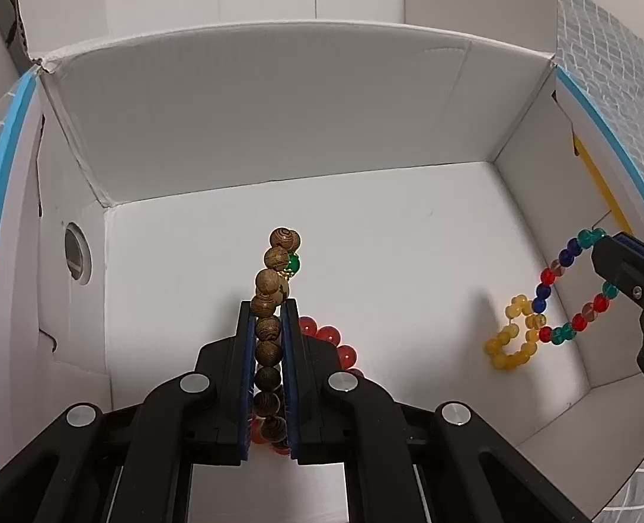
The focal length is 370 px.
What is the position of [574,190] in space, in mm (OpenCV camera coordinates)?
(192, -46, 222)

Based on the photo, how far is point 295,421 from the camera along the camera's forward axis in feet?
0.232

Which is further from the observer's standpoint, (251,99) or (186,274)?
(186,274)

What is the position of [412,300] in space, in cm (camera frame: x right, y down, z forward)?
(5.8, 2.5, 22.7)

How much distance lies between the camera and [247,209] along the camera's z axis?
233 mm

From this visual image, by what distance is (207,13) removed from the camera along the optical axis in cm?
29.5

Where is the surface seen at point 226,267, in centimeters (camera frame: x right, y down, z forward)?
(-5.7, 0.4, 21.3)

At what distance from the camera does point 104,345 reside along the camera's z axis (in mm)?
176

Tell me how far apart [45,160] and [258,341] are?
126 millimetres

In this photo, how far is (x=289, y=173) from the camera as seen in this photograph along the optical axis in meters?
0.242

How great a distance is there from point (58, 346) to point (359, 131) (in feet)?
0.683

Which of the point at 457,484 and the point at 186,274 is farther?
the point at 186,274

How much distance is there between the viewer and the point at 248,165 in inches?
8.79

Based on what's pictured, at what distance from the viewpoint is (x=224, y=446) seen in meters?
0.062

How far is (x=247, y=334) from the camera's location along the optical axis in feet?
0.321

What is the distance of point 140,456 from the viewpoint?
0.166 ft

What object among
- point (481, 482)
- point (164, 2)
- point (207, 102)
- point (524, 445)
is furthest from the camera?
point (164, 2)

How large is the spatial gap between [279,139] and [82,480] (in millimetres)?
201

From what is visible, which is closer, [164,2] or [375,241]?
[375,241]

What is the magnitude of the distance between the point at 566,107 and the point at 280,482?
0.304m

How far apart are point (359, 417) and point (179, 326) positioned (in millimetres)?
152

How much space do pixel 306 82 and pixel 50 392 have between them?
18.9 centimetres

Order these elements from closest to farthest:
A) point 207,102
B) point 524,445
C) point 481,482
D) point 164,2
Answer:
point 481,482 < point 207,102 < point 524,445 < point 164,2
